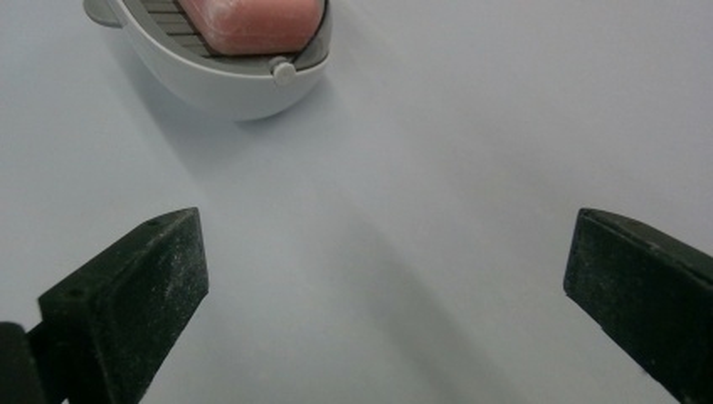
depth reading for the soap: 146 millimetres
camera range to the point at (258, 44): 154 millimetres
can see the dish: yes
